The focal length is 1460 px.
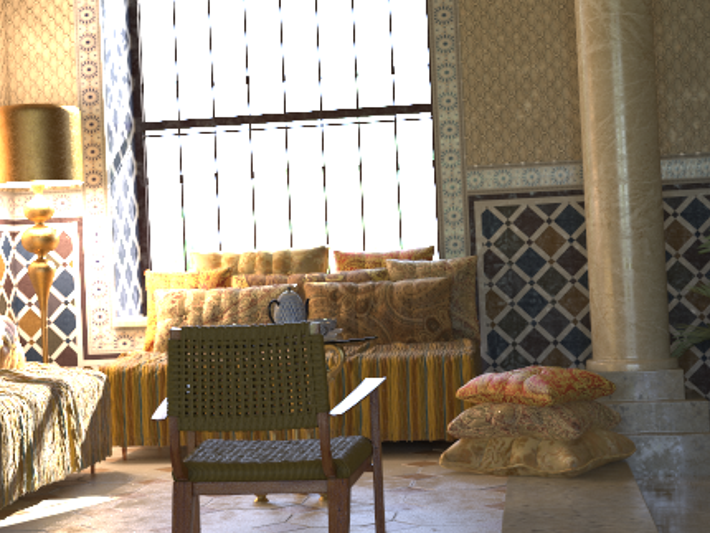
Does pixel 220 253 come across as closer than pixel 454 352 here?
No

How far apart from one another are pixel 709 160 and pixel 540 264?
1558 millimetres

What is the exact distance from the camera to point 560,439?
31.4 feet

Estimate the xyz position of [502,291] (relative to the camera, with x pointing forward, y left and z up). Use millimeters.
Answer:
(12041, -1199, -200)

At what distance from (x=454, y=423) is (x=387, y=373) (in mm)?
1090

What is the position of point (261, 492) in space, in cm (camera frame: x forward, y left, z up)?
(593, 38, -92)

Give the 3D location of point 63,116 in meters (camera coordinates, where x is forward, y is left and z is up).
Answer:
(11.47, 2.31, 1.19)

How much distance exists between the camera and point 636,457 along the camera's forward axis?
10.6 m

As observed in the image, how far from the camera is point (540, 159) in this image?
1198 cm

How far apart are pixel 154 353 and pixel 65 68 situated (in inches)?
108

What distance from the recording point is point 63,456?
30.7ft

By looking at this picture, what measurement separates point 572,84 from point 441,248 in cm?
169

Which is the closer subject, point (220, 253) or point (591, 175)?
point (591, 175)

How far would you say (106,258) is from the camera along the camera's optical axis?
12.4m

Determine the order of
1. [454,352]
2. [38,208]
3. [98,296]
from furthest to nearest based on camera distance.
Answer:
1. [98,296]
2. [38,208]
3. [454,352]

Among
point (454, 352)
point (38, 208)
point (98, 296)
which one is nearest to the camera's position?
point (454, 352)

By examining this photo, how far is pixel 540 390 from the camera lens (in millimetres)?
9573

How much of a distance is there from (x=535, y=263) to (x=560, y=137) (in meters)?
1.04

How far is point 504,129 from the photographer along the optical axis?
474 inches

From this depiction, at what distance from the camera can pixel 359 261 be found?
12.0 meters

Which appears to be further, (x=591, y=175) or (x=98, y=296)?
(x=98, y=296)

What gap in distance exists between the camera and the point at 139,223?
1338 cm

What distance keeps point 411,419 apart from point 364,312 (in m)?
1.02
